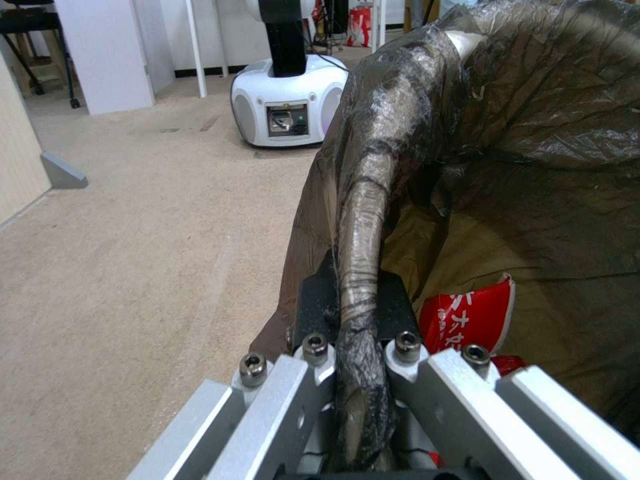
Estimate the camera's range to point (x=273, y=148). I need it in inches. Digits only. 52
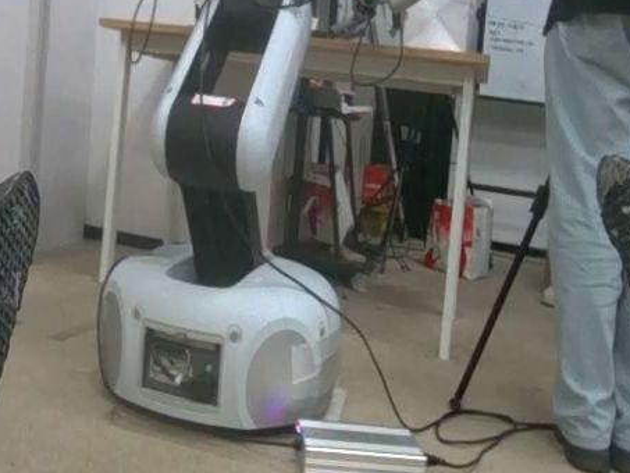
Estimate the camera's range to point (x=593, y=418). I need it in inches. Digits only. 57
